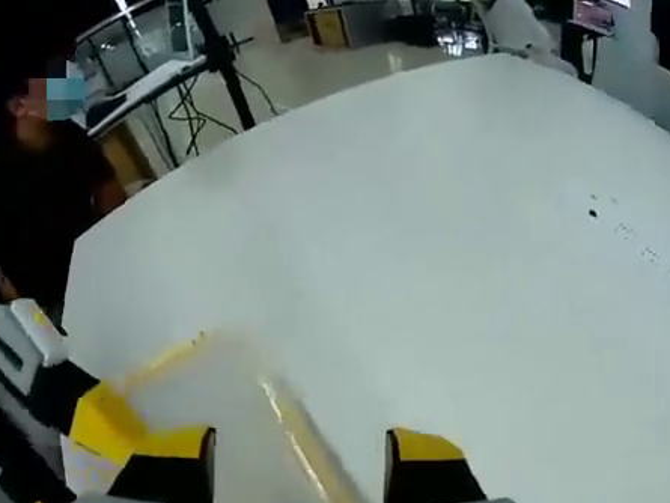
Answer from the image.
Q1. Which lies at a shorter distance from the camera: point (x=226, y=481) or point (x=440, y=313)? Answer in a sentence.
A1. Between point (x=440, y=313) and point (x=226, y=481), the nearer to the camera turns out to be point (x=226, y=481).

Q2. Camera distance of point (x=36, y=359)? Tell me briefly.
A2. Along the camera's viewing axis, point (x=36, y=359) is 0.072 metres out.

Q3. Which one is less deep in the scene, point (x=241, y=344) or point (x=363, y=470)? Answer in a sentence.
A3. Of point (x=241, y=344) and point (x=363, y=470), the lower depth value goes to point (x=363, y=470).

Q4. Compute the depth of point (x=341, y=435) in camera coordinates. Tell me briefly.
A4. The scene depth at point (x=341, y=435) is 0.174 metres.

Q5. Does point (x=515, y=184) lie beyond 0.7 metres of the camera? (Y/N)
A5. N.

